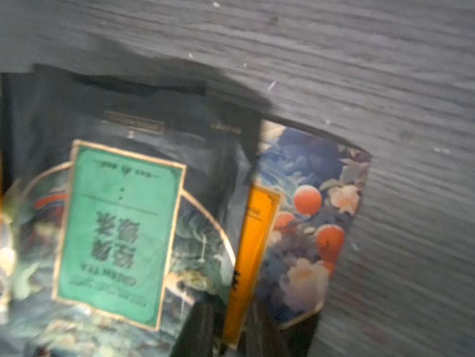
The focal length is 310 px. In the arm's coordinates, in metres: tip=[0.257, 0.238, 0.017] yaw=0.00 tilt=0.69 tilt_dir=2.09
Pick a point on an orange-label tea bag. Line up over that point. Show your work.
Orange-label tea bag: at (257, 225)
Going straight down, the gripper lands at: (240, 315)
Gap right in the image ≈ 0.008 m
Gap up in the image ≈ 0.026 m
Image right, in the arm's axes = (cos(yaw), sin(yaw)) = (cos(0.00), sin(0.00)) = (1.000, 0.000)
Image up, in the arm's axes = (-sin(yaw), cos(yaw)) = (0.000, 1.000)
Move = gap right × image right + gap up × image up = 0.008 × (1.000, 0.000) + 0.026 × (0.000, 1.000) = (0.008, 0.026) m
New position = tip + move = (0.257, 0.238) + (0.008, 0.026) = (0.265, 0.264) m
Length of the move = √(0.008² + 0.026²) = 0.027 m
Lined up before moving (within 0.02 m)? 0.027 ≥ 0.02, so no
